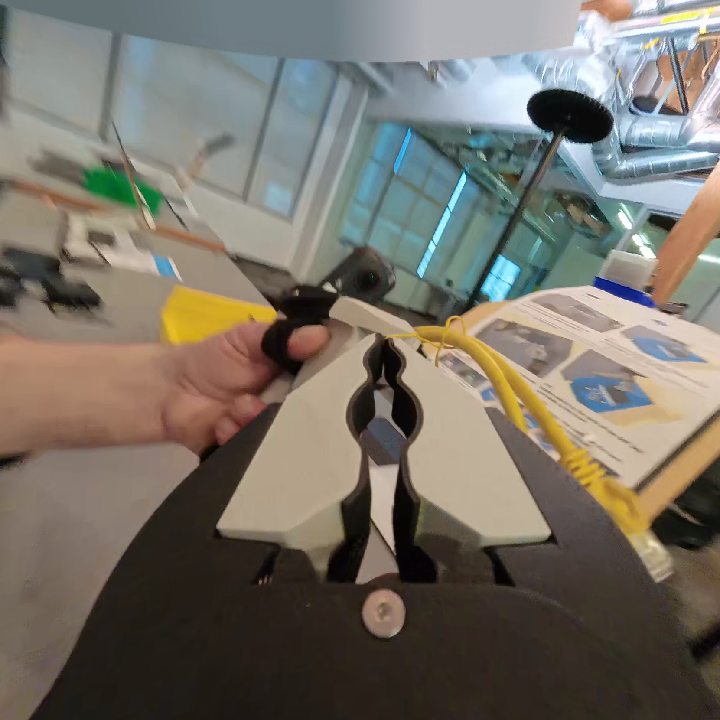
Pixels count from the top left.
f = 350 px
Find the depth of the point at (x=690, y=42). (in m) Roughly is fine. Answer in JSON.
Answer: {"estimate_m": 2.5}
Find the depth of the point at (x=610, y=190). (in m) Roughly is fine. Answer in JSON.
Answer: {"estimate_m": 3.5}
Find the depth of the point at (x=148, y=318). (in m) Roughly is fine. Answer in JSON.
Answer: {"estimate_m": 0.8}
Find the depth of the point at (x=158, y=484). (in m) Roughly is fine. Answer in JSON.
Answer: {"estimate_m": 0.4}
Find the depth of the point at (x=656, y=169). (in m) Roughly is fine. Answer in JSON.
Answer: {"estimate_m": 2.9}
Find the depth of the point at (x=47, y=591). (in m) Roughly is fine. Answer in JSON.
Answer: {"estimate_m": 0.3}
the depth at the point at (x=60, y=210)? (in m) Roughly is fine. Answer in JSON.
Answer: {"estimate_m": 1.4}
